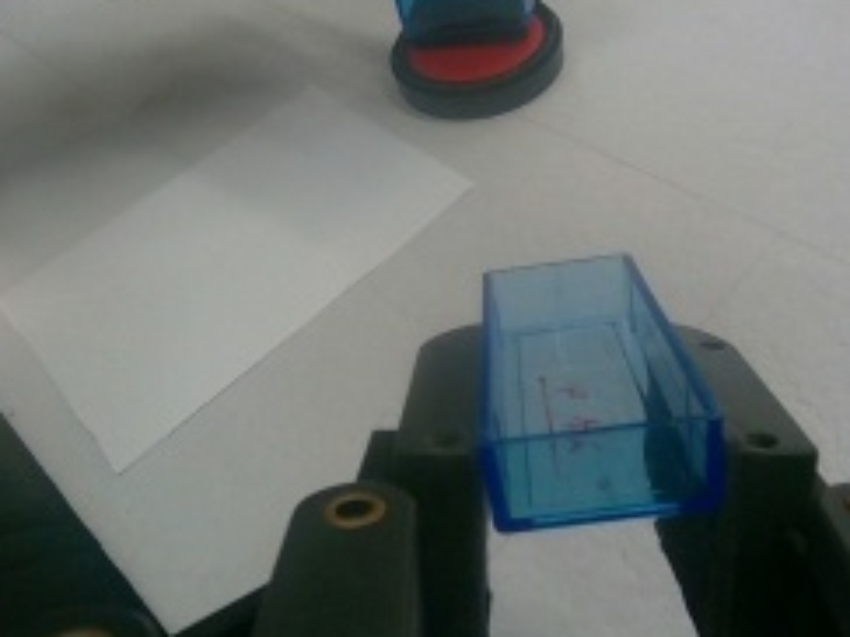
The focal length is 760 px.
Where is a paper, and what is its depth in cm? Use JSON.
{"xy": [162, 306], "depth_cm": 26.0}
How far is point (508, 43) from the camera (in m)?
0.29
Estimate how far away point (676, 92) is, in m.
0.28
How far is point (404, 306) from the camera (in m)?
0.24
